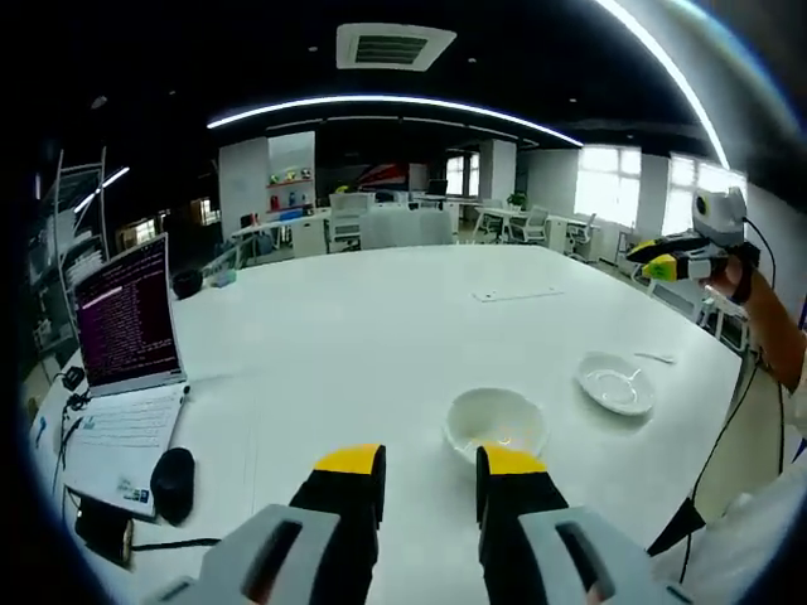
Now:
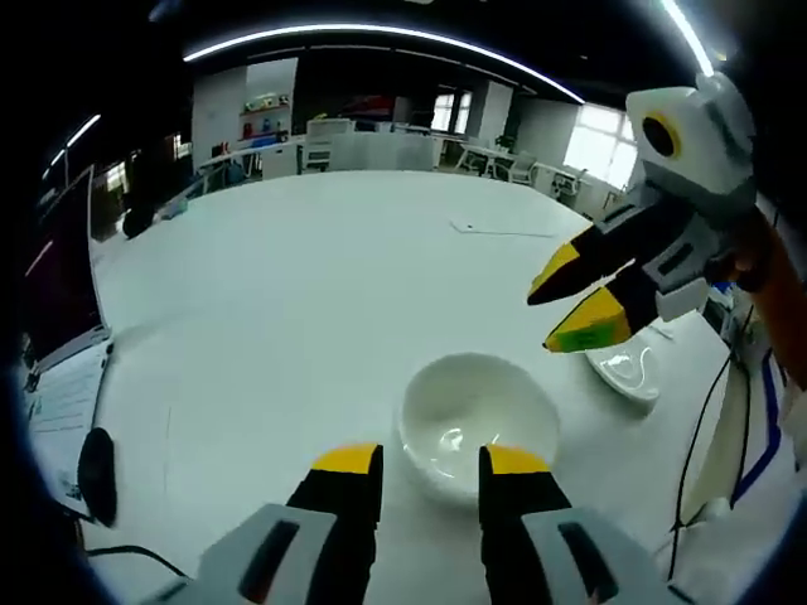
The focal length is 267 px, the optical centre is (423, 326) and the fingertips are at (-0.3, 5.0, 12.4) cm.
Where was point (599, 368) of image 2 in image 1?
[589, 391]
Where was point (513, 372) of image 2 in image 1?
[518, 398]
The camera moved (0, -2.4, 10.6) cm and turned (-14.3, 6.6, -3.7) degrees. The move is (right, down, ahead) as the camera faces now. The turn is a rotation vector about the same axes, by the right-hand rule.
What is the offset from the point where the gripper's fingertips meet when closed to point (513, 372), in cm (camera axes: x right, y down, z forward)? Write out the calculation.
In image 1: (518, 398)
Lens distortion: too large to triangulate
Depth by eye ≈ 17.1 cm
Right of the camera ≈ 6.1 cm
Down from the camera ≈ 3.1 cm
Offset = (right, down, depth) − fingertips = (6.1, 3.1, 17.1) − (-0.3, 5.0, 12.4) = (6.4, -1.9, 4.7) cm
If I closed now, would that point be between the fingertips? no
